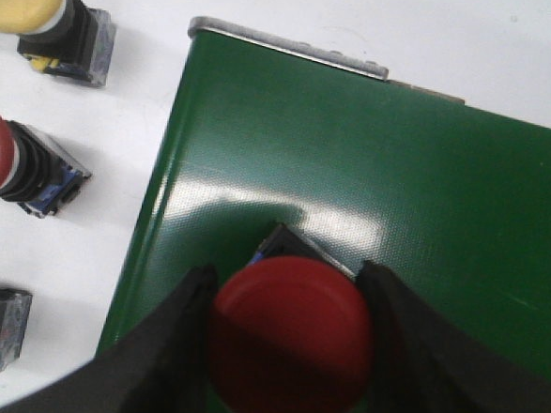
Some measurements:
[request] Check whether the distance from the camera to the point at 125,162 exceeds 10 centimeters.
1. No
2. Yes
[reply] 2. Yes
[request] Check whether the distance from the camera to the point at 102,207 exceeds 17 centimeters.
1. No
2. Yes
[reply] 2. Yes
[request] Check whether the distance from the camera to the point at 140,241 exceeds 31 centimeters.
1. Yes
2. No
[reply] 2. No
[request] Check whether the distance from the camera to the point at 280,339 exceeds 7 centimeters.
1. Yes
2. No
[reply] 1. Yes
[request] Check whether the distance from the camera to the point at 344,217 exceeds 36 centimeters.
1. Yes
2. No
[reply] 2. No
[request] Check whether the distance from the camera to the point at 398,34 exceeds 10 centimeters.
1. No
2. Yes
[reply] 2. Yes
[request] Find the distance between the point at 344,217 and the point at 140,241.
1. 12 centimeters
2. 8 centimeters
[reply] 2. 8 centimeters
